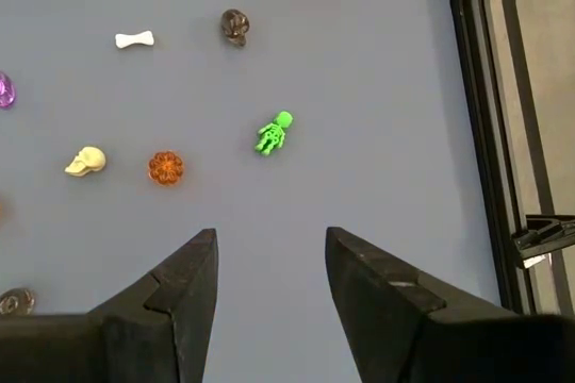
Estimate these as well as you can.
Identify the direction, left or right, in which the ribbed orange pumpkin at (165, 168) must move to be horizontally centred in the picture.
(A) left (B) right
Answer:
(B)
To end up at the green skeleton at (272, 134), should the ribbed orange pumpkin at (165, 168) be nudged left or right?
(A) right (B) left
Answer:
(A)
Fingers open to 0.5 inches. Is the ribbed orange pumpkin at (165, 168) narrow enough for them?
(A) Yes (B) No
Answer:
(B)
